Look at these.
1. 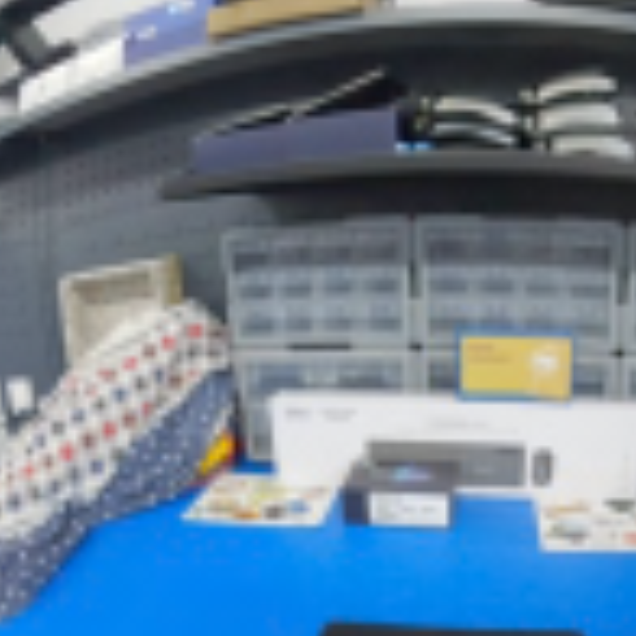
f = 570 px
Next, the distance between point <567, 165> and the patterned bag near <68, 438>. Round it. It comes to 74 cm.
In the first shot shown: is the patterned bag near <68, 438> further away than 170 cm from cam Nope
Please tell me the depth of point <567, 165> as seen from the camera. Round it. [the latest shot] 57 cm.
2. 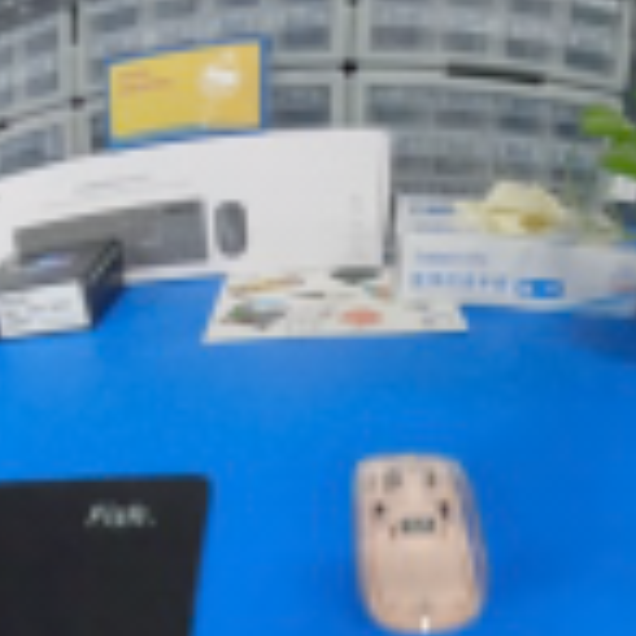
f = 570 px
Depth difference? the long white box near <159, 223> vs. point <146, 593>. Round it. By about 31 cm.
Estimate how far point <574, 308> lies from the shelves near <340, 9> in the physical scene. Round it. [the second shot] Around 37 cm, point to point.
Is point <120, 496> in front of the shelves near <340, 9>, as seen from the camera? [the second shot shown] Yep
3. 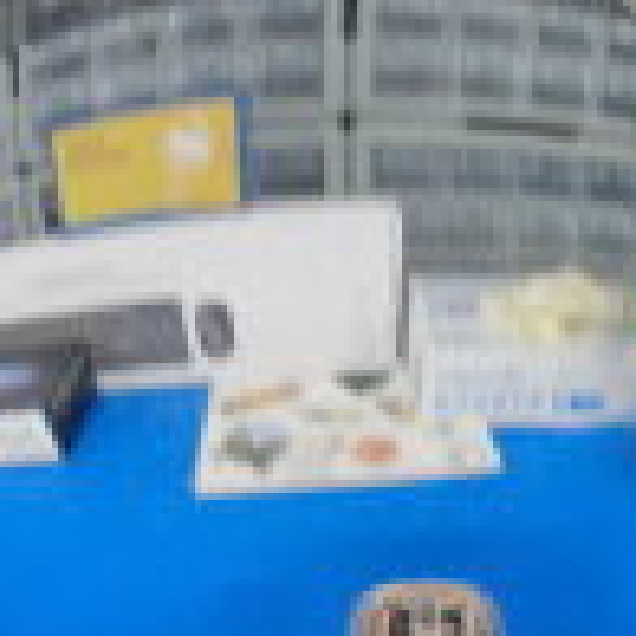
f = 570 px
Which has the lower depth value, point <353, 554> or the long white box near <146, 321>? Point <353, 554> is in front.
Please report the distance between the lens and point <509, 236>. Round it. It's 50 cm away.
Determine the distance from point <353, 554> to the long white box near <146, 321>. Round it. approx 26 cm
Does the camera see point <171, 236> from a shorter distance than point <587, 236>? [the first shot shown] Nope
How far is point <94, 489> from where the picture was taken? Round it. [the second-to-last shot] Roughly 31 cm from the viewpoint.
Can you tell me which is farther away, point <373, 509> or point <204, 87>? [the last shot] It would be point <204, 87>.
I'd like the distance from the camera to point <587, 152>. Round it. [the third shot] Close to 45 cm.
